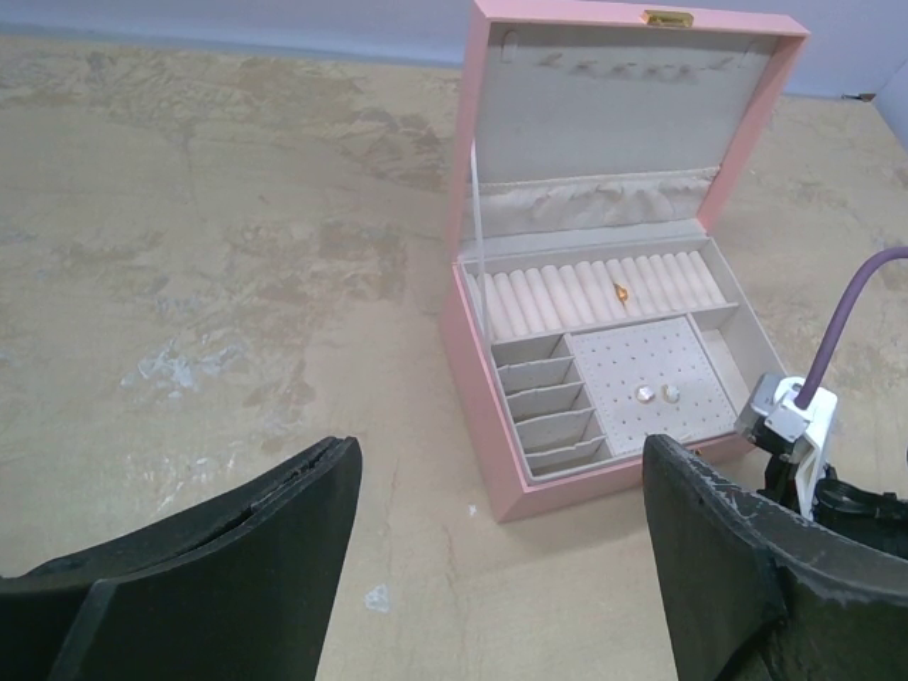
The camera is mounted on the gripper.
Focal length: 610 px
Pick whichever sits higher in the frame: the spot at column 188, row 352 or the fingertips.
the spot at column 188, row 352
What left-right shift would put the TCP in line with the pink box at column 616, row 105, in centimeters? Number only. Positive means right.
+6.4
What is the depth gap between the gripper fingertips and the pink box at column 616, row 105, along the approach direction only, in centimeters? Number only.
30.7
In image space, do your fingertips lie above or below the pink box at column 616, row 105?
below
